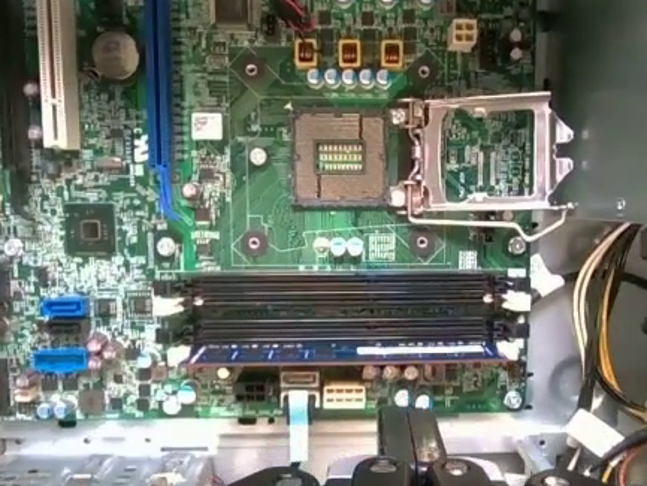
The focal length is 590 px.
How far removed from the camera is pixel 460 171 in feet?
0.85

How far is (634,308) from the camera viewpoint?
10.71 inches

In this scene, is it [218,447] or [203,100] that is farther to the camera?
[218,447]

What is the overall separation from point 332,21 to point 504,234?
119 millimetres

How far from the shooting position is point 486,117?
0.846ft

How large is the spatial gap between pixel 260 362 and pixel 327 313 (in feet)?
0.12

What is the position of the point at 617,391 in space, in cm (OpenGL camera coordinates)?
(13.5, -6.8, -25.8)

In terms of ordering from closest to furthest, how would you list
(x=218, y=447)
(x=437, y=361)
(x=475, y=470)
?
(x=475, y=470)
(x=437, y=361)
(x=218, y=447)

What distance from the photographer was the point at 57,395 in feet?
0.89

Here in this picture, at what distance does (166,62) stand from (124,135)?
37 mm

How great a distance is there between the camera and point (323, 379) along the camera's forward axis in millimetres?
262

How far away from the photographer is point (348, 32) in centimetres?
25.5

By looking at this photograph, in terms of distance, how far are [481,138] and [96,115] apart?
0.550ft

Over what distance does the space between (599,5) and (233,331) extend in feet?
0.64

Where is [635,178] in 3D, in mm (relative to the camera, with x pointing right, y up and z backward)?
(101, 21, -185)

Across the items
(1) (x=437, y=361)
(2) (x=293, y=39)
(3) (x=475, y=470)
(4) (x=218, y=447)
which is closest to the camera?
(3) (x=475, y=470)

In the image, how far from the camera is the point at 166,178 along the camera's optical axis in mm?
250

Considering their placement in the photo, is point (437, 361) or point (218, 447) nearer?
point (437, 361)

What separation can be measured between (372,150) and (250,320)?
0.301 feet

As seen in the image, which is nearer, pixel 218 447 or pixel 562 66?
pixel 562 66

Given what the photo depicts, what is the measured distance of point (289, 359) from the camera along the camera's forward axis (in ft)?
0.80

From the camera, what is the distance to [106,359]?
10.56 inches

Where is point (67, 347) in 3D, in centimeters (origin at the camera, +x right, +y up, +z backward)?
(-11.4, -4.7, -26.9)
